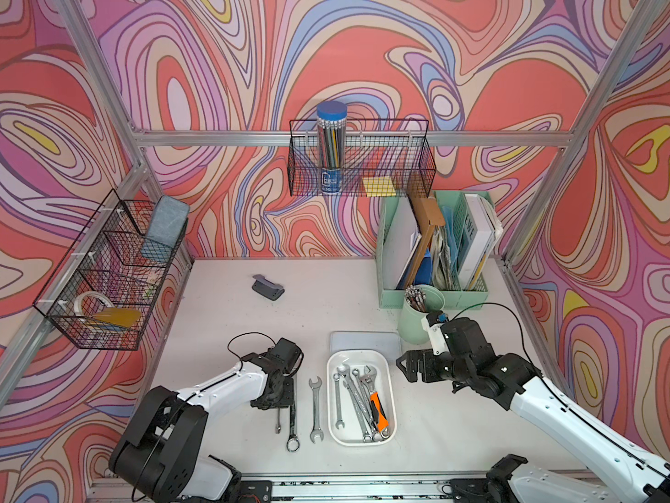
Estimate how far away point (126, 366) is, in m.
0.897
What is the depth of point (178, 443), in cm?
43.5
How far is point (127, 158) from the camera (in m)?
0.914
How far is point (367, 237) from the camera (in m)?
1.206
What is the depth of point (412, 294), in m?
0.901
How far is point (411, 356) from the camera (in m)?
0.710
